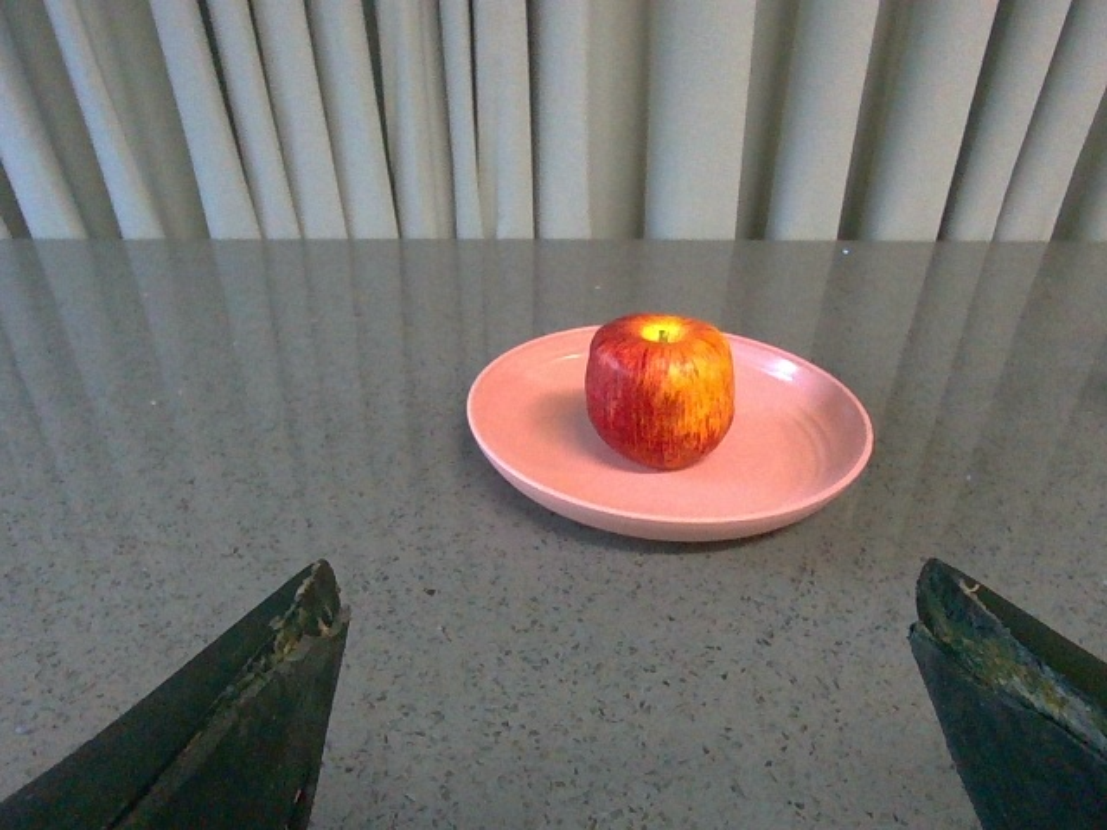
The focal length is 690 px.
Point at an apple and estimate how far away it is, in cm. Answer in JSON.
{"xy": [659, 372], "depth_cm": 29.8}
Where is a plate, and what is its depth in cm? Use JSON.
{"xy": [798, 445], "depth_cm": 34.9}
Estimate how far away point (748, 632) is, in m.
0.252
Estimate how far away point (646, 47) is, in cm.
66.5
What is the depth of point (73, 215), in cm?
72.5
